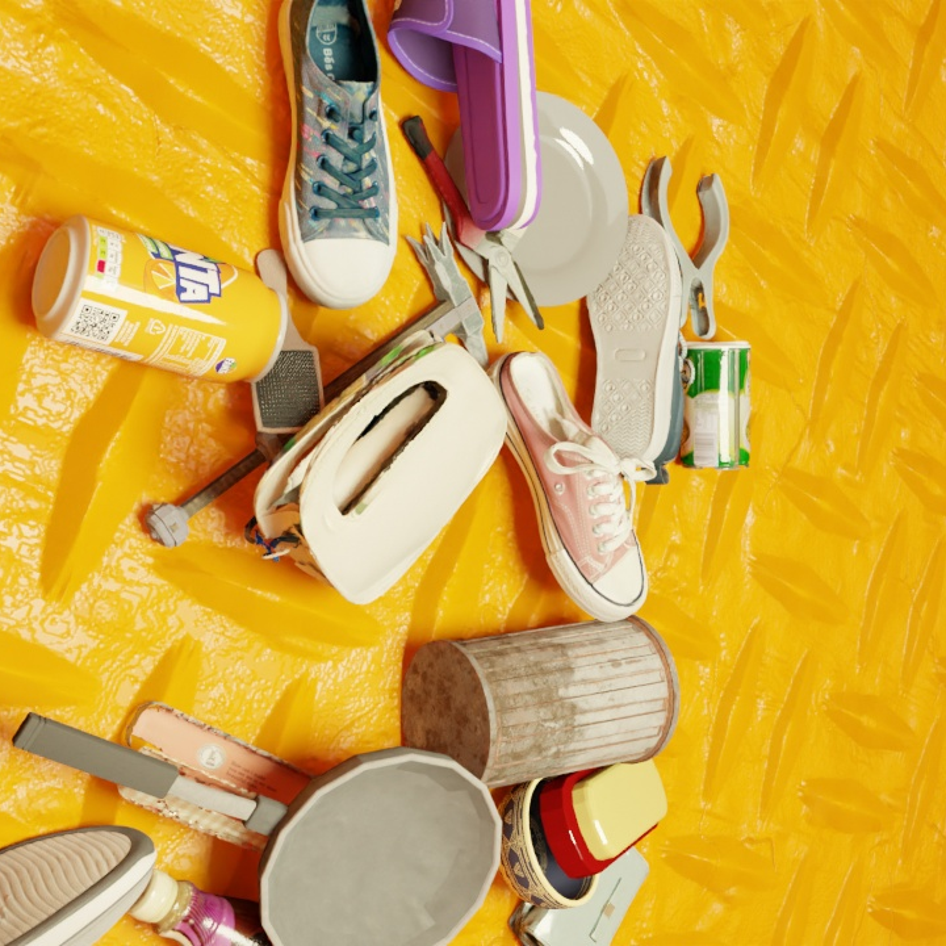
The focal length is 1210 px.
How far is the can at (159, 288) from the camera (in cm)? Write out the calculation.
Opposite edges: (34, 268), (281, 340)
True span across the view ~ 16.6 cm
Apparent span = sqrt((281 - 34)**2 + (340 - 268)**2) = 257 px
Distance = focal length * true span / apparent span = 1210 * 16.6 / 257 = 78.2 cm
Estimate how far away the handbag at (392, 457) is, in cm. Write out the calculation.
Opposite edges: (460, 345), (273, 557)
True span across the view ~ 19.5 cm
Apparent span = sqrt((460 - 273)**2 + (557 - 345)**2) = 283 px
Distance = focal length * true span / apparent span = 1210 * 19.5 / 283 = 83.4 cm
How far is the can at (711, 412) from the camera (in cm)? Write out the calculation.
Opposite edges: (717, 341), (715, 469)
True span across the view ~ 12.2 cm
Apparent span = sqrt((717 - 715)**2 + (469 - 341)**2) = 128 px
Distance = focal length * true span / apparent span = 1210 * 12.2 / 128 = 115.3 cm
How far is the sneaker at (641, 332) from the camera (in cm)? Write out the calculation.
Opposite edges: (651, 219), (651, 482)
True span across the view ~ 23.4 cm
Apparent span = 482 - 219 = 263 px
Distance = focal length * true span / apparent span = 1210 * 23.4 / 263 = 107.7 cm
